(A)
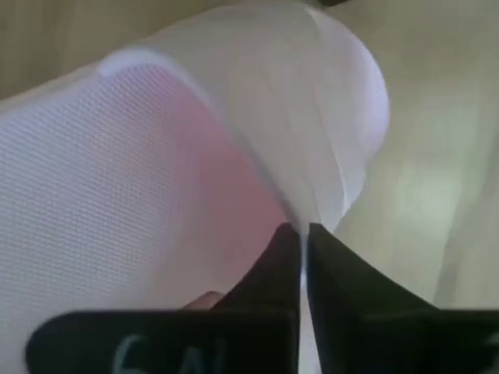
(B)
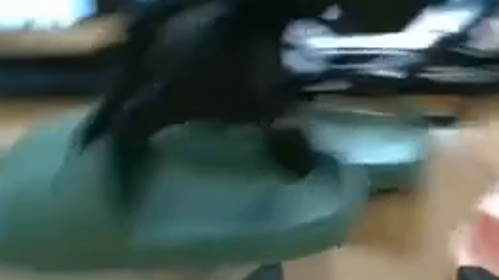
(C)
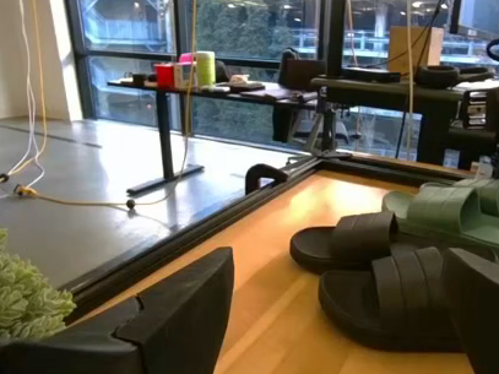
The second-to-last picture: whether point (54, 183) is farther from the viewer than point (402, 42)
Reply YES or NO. NO
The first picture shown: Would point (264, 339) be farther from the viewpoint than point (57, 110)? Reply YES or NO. NO
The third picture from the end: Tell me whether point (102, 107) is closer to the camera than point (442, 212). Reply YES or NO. YES
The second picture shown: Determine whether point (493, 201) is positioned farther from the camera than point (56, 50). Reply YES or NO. NO
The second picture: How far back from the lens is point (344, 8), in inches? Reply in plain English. Seen from the camera, point (344, 8) lies at a depth of 10.0 inches.
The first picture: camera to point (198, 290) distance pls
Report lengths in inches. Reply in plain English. From where the picture was taken, point (198, 290) is about 6.1 inches away.
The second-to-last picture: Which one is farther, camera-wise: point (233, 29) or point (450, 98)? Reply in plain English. From the camera's viewpoint, the farther of point (233, 29) and point (450, 98) is point (450, 98).
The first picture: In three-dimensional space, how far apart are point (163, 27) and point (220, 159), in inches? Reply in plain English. The straight-line distance between point (163, 27) and point (220, 159) is 2.3 inches.
